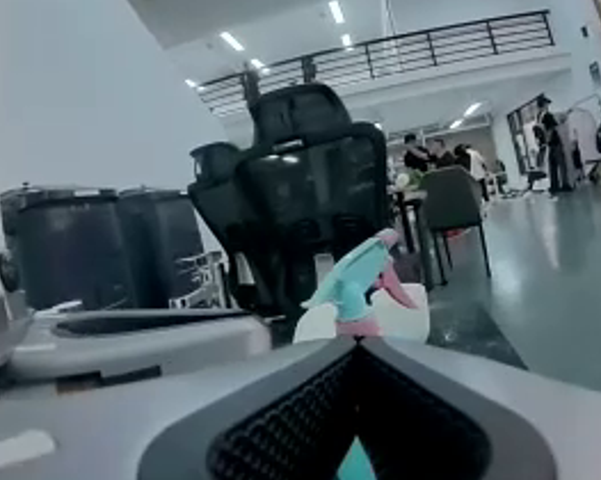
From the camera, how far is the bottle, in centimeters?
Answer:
It's 26 cm away.
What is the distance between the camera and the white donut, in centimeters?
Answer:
I don't see a white donut.
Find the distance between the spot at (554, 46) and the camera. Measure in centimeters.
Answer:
Estimated at 437 cm.
